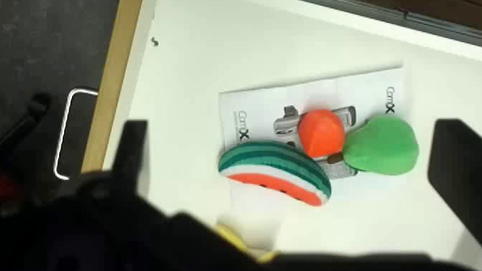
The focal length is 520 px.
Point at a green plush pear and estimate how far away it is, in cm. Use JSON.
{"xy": [381, 145], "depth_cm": 56.1}
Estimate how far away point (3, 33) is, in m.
1.27
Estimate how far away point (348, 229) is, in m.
0.65
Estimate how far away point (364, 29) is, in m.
0.48
